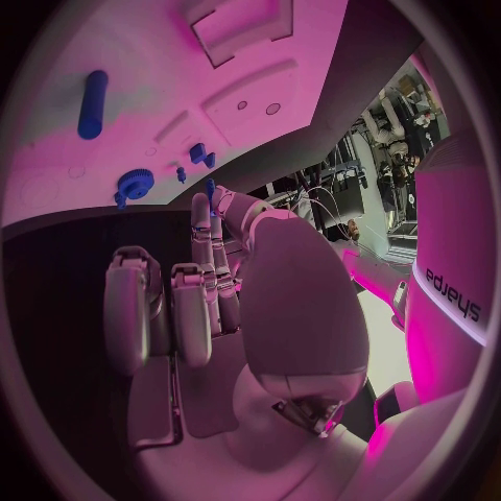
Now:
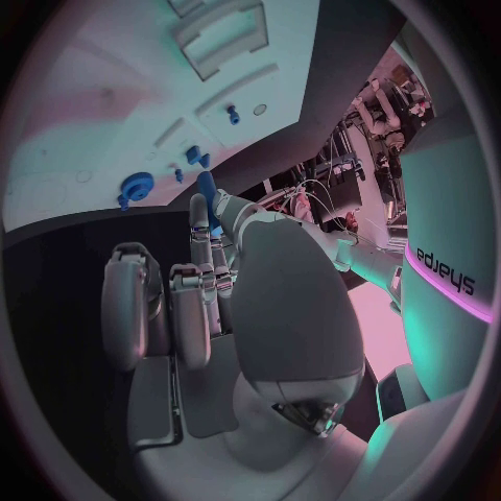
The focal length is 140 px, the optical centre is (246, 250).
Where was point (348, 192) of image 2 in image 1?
[350, 199]
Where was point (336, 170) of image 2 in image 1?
[339, 177]
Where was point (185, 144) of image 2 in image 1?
[189, 141]
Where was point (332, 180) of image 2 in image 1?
[335, 186]
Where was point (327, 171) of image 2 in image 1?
[330, 177]
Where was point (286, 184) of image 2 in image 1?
[289, 187]
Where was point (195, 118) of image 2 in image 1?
[201, 112]
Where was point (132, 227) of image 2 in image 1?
[129, 225]
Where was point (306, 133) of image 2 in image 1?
[315, 137]
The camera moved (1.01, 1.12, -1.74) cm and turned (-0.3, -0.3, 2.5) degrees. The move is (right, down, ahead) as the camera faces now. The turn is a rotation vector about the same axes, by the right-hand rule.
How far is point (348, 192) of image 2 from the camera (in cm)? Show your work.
Same point in image 1: (350, 199)
Lens distortion: too large to triangulate
Depth ≈ 121.7 cm
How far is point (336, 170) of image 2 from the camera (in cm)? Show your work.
Same point in image 1: (339, 177)
Lens distortion: too large to triangulate
Depth ≈ 125.0 cm
